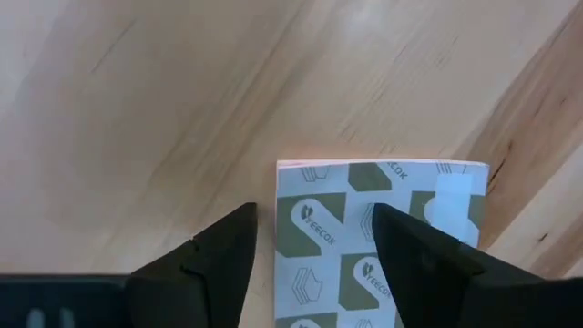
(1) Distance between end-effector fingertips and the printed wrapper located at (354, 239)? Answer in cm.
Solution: Around 1.7 cm, I'd say.
